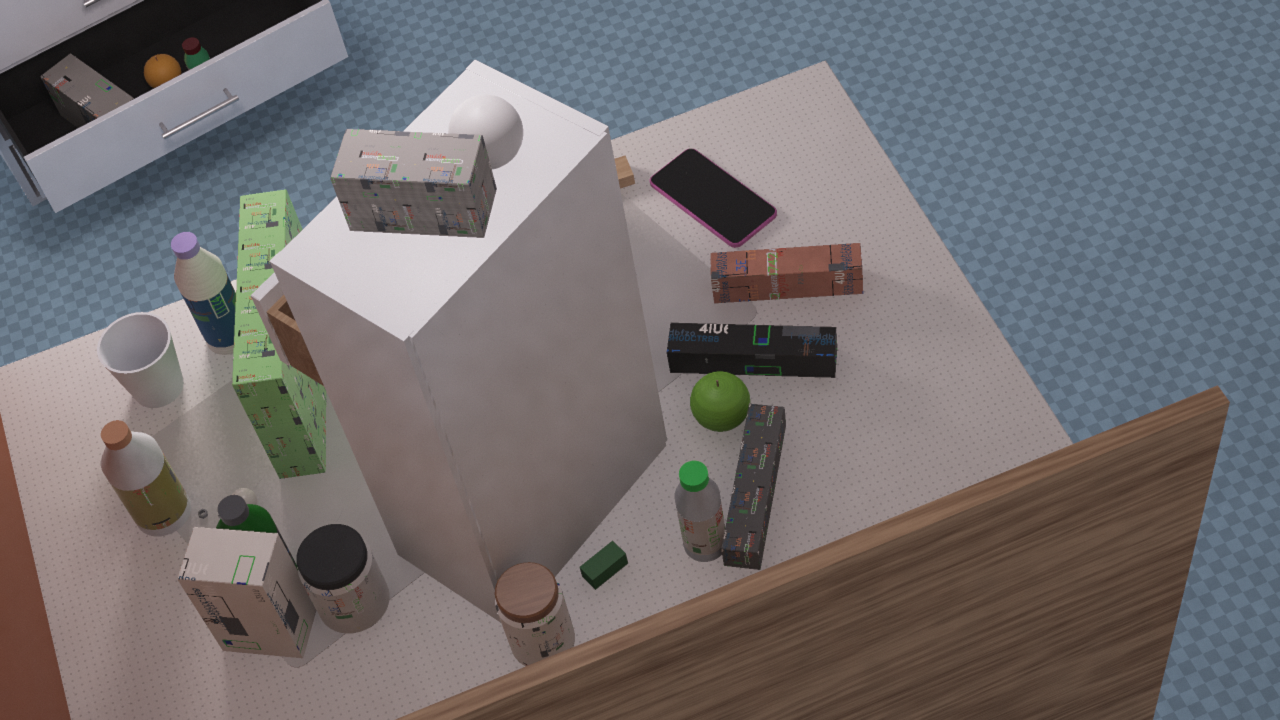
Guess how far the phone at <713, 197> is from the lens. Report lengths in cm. Estimated at 235 centimetres.
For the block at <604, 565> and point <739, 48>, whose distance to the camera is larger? Point <739, 48> is further.
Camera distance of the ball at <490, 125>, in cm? Somewhere near 168 centimetres.
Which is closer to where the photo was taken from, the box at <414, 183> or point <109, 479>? The box at <414, 183> is nearer the lens.
